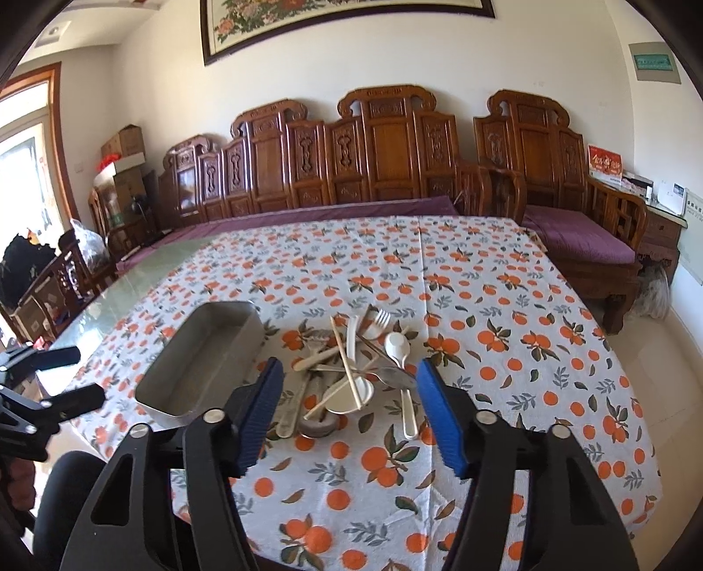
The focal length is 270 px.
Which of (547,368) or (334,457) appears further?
(547,368)

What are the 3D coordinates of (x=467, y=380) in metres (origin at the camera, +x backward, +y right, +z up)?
(-0.283, 0.136, -0.097)

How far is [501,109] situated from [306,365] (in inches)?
60.10

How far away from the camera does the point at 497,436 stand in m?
0.063

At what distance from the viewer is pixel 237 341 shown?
315mm

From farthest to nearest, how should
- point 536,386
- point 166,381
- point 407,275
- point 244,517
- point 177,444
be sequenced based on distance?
point 407,275, point 166,381, point 536,386, point 244,517, point 177,444

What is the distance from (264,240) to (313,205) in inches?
30.62

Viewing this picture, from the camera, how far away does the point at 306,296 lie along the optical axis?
1.550 feet

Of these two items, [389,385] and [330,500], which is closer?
[330,500]

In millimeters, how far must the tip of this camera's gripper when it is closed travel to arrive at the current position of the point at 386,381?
183

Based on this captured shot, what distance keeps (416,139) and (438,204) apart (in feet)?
1.261

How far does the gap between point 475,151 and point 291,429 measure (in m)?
1.507

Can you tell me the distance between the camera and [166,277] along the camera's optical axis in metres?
0.658

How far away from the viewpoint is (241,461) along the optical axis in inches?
2.48

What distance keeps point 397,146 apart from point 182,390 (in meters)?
1.367

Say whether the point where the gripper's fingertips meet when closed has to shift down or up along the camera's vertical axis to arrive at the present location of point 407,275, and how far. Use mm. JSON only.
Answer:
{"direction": "up", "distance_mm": 75}

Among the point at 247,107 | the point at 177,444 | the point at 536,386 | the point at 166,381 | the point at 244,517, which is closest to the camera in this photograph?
the point at 177,444

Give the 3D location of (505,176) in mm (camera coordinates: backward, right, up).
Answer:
(-775, 552, 425)

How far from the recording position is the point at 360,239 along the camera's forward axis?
660 mm

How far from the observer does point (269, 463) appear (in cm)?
22.7

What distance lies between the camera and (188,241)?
91.9 cm

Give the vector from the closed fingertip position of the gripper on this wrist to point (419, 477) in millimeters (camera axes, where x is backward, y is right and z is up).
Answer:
(-71, 62, -128)

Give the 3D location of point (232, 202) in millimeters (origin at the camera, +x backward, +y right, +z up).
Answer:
(-1539, -748, 597)

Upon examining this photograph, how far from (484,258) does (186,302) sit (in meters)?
0.645

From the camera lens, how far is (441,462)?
207mm

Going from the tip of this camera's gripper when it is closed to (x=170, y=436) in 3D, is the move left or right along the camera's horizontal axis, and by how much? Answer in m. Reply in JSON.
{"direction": "left", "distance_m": 0.060}

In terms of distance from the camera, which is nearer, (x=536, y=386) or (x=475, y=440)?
(x=475, y=440)
